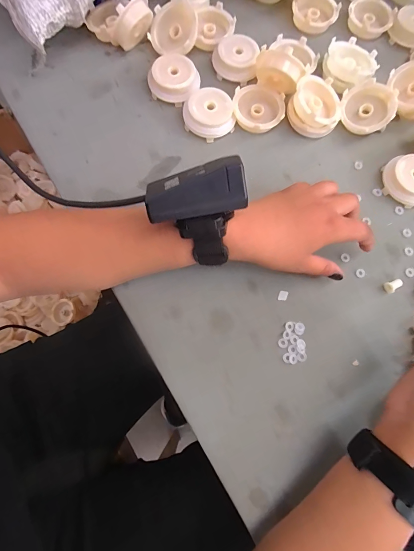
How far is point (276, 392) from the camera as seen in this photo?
27.9 centimetres

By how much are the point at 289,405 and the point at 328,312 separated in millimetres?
96

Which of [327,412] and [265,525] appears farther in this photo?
[327,412]

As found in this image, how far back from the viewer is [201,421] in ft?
0.858

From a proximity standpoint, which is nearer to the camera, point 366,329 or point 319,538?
point 319,538

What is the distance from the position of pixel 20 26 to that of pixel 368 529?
1.712 ft

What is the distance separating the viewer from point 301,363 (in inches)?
11.27

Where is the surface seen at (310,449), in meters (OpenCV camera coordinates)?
(0.091, 0.153, 0.269)

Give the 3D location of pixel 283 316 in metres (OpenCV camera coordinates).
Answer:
(0.074, 0.040, 0.296)

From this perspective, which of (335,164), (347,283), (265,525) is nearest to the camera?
(265,525)

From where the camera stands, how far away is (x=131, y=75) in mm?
364

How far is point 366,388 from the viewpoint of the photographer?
285 mm

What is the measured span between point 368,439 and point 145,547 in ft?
0.821

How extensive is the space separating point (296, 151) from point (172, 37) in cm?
20.2

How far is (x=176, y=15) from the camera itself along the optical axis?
0.359 metres

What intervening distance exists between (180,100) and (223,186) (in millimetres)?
204

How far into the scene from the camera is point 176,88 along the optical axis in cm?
34.6

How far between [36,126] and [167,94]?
148 millimetres

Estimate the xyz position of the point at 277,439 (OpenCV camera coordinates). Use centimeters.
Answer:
(6.2, 14.4, 26.9)

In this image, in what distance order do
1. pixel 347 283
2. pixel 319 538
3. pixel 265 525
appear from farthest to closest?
pixel 347 283 → pixel 265 525 → pixel 319 538

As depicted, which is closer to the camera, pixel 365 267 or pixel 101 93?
pixel 365 267

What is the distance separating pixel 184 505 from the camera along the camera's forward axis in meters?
0.328

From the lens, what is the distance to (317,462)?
26.5cm
